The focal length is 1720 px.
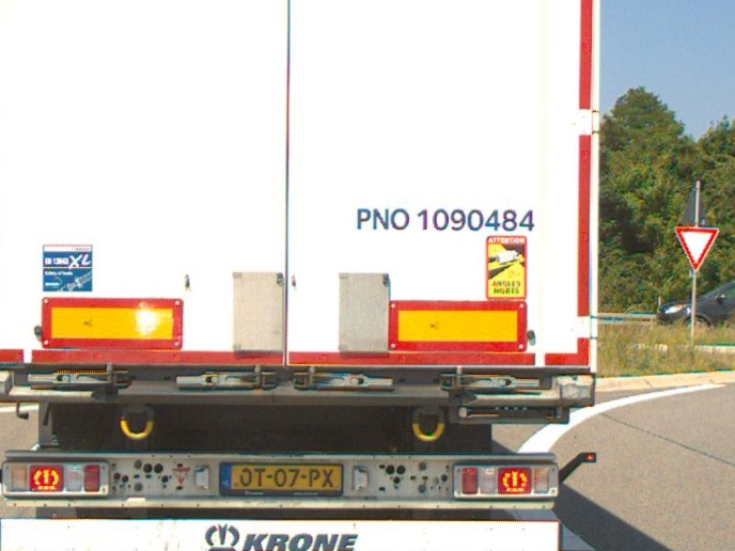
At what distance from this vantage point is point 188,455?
389 inches

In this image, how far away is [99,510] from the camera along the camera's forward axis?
9.18m

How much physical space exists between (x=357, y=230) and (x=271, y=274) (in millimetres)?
413

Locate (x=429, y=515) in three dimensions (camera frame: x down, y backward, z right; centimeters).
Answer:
(124, -943, 33)

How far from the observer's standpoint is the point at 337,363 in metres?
6.95

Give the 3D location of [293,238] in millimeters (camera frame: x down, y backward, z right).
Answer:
(-150, -7339, -320)

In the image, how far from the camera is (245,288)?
7.28 meters

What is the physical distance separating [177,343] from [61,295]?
604 millimetres

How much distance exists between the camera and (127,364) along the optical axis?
694 cm

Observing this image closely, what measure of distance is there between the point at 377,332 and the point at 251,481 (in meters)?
0.80

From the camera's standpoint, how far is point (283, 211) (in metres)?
7.20

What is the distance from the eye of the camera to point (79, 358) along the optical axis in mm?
6879

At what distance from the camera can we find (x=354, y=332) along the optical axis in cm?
733

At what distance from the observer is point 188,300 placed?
7.02 metres

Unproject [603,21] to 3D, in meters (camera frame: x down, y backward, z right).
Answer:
(-1.00, -7.19, 0.97)
